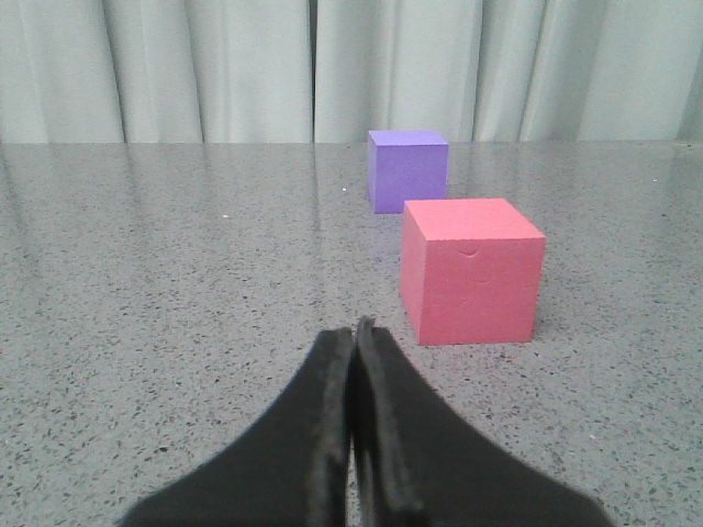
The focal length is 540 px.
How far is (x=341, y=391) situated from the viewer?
0.296 ft

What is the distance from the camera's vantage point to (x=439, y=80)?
69.6 centimetres

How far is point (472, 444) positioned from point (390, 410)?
0.014 metres

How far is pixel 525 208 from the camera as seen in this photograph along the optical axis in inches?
19.00

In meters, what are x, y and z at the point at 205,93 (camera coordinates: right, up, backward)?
(-0.187, 0.186, -0.692)

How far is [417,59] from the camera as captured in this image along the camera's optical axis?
2.245 ft

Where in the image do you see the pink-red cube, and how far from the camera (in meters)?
(471, 269), 0.266 meters

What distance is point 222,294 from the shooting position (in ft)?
1.086

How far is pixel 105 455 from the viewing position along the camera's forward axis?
21.2 cm

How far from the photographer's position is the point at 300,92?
27.19 inches

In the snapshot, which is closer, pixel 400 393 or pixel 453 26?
pixel 400 393

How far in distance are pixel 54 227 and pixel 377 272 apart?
26.8 cm

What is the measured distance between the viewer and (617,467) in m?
0.208

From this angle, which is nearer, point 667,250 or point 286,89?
point 667,250

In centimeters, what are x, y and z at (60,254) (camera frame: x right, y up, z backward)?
(-20.8, -1.1, -38.7)

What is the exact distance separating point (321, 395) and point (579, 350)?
22.8 centimetres

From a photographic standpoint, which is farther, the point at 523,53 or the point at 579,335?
the point at 523,53

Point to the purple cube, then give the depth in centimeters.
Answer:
[406, 169], 45.2 centimeters

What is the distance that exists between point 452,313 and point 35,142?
64.1cm
